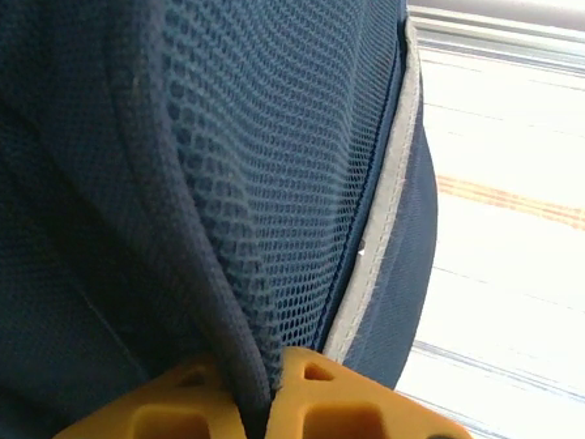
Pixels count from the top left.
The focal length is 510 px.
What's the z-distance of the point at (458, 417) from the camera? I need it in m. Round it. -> 0.65 m
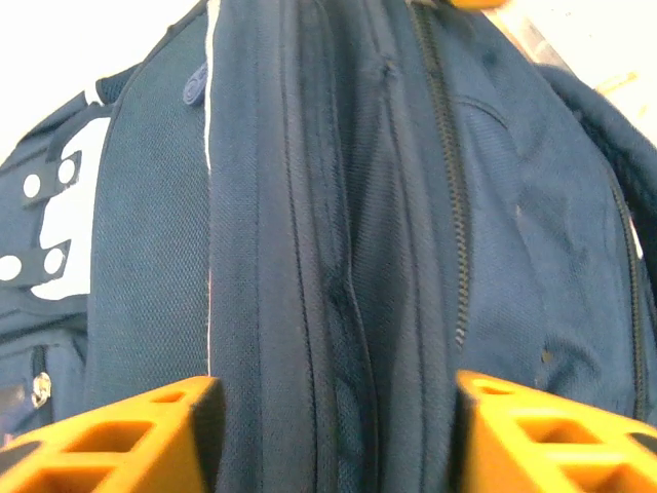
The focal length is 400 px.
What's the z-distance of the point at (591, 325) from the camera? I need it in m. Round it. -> 0.15 m
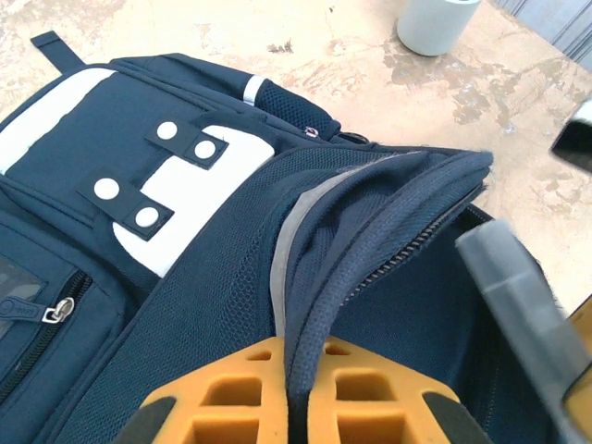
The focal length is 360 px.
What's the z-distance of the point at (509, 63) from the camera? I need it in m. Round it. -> 0.45 m
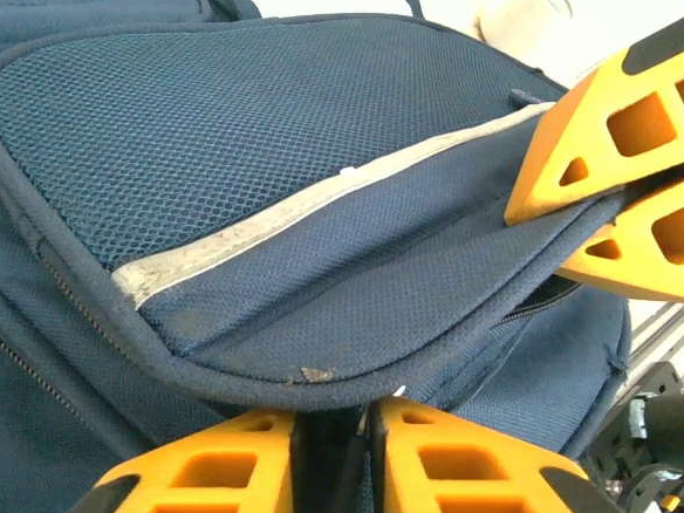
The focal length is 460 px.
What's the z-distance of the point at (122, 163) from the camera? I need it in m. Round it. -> 0.11 m
